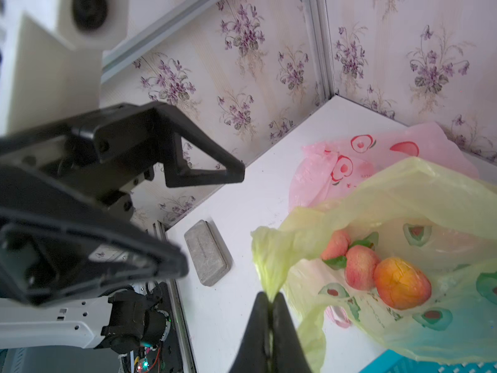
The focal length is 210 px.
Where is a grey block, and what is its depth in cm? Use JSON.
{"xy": [212, 266], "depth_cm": 48.7}
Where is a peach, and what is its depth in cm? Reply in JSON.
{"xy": [404, 288], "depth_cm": 29.5}
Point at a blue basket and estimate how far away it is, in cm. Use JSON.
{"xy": [389, 359], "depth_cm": 24.9}
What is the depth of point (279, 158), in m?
0.645
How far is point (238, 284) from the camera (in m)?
0.475
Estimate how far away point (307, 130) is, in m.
0.672
